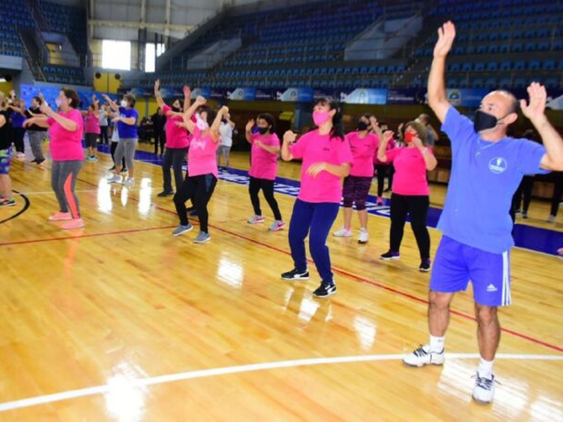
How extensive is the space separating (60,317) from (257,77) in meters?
18.6

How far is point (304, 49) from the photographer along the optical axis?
840 inches

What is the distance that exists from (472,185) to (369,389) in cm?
135

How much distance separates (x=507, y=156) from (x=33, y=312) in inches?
135

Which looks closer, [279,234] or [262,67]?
[279,234]

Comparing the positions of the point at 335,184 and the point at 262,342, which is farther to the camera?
the point at 335,184

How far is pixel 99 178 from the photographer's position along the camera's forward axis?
10930mm

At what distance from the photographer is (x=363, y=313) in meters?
4.42

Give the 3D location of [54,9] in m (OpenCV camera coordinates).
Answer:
(-12.13, -10.76, 27.71)

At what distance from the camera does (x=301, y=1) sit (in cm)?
2548

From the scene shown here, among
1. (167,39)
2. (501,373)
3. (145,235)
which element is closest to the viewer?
(501,373)

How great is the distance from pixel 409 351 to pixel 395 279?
5.94 feet

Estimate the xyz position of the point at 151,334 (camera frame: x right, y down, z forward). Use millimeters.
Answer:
(-920, 876, 3691)

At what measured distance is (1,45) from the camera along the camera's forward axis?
24451mm

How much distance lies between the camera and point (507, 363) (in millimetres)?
3644

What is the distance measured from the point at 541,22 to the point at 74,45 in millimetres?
22656

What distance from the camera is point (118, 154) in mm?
10233

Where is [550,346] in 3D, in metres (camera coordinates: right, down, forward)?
(2.04, 1.03, 4.02)

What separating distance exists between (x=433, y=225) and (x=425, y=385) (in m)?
5.77

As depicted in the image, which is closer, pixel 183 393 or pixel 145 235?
pixel 183 393

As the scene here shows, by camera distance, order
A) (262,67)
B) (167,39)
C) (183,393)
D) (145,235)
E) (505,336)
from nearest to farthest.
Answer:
(183,393) → (505,336) → (145,235) → (262,67) → (167,39)

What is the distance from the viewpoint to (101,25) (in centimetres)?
2746

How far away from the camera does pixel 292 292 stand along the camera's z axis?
484cm
